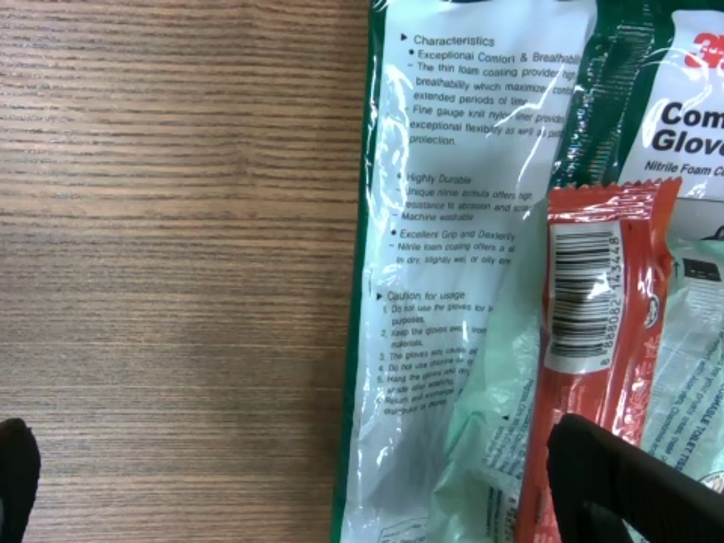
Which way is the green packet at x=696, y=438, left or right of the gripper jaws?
right
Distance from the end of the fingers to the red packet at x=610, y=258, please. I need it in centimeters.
around 7.6cm
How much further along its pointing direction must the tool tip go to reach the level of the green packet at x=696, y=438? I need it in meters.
around 0.025m
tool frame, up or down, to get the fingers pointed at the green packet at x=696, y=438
down
